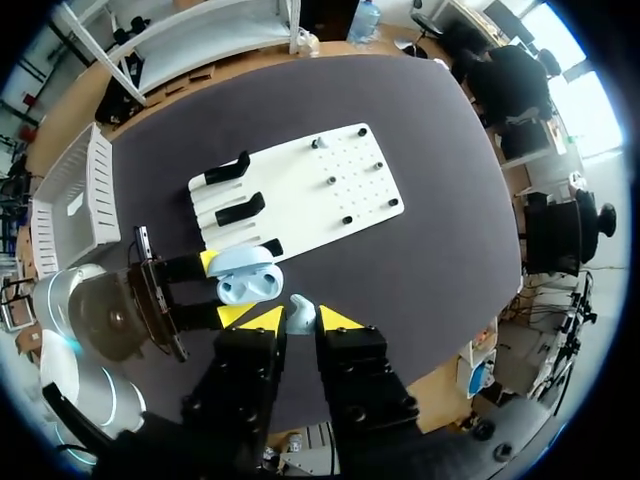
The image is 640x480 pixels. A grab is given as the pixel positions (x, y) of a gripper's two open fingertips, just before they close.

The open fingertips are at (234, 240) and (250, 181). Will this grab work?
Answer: No

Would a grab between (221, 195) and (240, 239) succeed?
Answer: No

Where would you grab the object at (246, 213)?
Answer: [[218, 231], [267, 193]]

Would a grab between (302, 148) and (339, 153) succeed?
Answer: Yes

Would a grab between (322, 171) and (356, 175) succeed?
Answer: No

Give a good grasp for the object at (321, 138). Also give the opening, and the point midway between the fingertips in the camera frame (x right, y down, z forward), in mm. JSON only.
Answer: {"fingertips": [[307, 147], [335, 149]], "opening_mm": 40, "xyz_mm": [20, -123, 289]}

